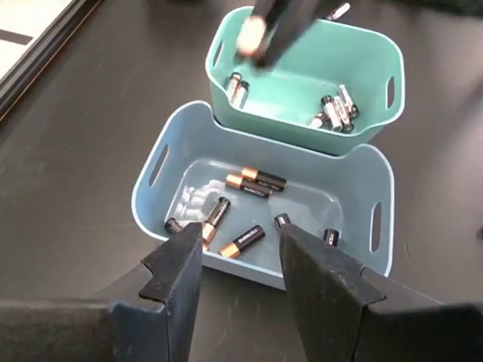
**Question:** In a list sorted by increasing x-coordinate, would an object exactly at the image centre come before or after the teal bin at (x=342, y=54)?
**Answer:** Before

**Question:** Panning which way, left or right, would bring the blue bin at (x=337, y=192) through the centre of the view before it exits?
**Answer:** Right

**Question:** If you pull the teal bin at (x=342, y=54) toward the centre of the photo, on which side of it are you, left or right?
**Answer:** Left

